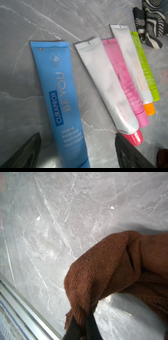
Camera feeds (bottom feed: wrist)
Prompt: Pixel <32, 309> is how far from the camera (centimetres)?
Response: 21.9 cm.

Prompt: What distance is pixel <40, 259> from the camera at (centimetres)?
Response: 21.5 cm.

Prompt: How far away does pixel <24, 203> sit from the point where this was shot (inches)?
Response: 10.0 in.

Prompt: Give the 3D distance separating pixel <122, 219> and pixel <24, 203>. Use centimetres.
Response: 26.7 cm.

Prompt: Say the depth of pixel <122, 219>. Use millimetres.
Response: 140 mm.

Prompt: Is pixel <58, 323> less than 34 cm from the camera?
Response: Yes.

